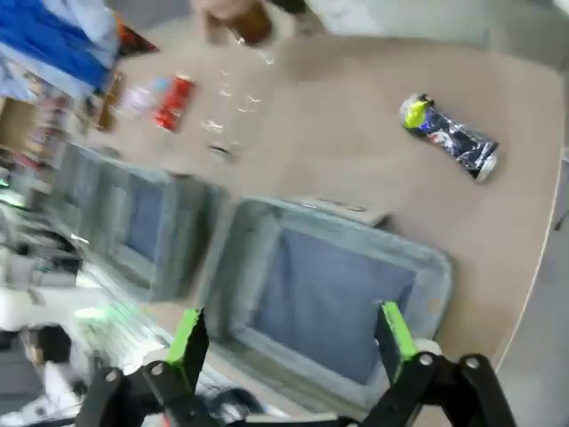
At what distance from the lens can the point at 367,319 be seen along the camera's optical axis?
390 millimetres

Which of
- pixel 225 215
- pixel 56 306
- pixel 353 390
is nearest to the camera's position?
pixel 353 390

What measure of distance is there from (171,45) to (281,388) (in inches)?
100.64

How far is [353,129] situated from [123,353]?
0.89 metres

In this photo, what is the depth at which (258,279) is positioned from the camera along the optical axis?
47.4 cm

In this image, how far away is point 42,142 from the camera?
1.68 meters

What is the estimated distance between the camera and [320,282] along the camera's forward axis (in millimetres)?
428

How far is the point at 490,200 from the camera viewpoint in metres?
0.34

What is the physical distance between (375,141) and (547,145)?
0.24m

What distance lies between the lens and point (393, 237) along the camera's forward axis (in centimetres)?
31.7

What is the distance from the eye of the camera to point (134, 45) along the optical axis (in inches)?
40.44

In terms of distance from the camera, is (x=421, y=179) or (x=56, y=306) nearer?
(x=421, y=179)

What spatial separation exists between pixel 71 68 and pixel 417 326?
1.22 m

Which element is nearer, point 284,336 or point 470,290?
point 470,290

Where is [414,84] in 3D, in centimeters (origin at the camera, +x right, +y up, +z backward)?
(18.5, 19.4, -40.5)

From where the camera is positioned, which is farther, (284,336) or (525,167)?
(284,336)

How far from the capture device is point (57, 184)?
82.3 cm

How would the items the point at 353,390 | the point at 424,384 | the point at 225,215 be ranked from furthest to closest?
the point at 225,215, the point at 353,390, the point at 424,384

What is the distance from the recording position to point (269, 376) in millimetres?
382

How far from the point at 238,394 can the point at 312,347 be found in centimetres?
30.5

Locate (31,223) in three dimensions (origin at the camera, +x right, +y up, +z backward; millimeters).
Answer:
(-1999, -32, -1969)

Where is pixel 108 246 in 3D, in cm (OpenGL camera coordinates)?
(-39.8, -6.1, -64.8)

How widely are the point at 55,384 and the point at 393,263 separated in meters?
1.28
